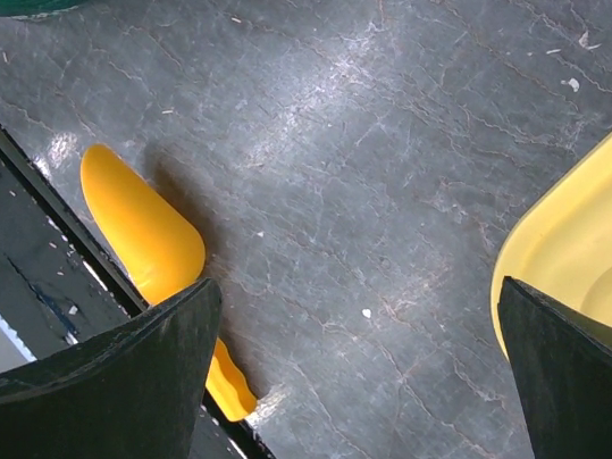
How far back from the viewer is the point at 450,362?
0.341 m

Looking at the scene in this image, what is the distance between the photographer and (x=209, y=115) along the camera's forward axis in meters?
0.370

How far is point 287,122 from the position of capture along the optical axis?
1.143 ft

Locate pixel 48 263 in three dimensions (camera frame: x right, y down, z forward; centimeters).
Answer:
(-22.3, 3.0, 45.6)

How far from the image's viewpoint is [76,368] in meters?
0.088

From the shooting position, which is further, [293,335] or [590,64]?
[293,335]

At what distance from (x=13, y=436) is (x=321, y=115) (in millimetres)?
295

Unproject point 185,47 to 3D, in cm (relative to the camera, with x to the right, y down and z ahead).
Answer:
(-8.5, -13.1, 36.5)

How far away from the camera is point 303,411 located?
0.395 meters

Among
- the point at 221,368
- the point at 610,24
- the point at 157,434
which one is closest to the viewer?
the point at 157,434

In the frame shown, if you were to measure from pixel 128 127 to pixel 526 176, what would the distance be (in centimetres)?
29.7

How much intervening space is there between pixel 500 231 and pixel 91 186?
0.895 feet

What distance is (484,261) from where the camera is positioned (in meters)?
0.317

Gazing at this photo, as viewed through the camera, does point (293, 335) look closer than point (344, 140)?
No

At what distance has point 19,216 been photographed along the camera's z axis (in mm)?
456

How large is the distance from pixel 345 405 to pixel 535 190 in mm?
215

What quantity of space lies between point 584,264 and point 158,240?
267 mm

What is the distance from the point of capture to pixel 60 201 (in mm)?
445

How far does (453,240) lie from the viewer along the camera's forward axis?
1.057ft

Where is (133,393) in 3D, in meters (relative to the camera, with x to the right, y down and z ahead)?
(-0.033, 0.032, 0.099)

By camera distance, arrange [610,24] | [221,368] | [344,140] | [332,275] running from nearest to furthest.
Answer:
[610,24], [344,140], [332,275], [221,368]

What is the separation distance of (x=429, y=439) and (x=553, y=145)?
0.230 m

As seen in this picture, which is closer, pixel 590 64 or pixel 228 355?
pixel 590 64
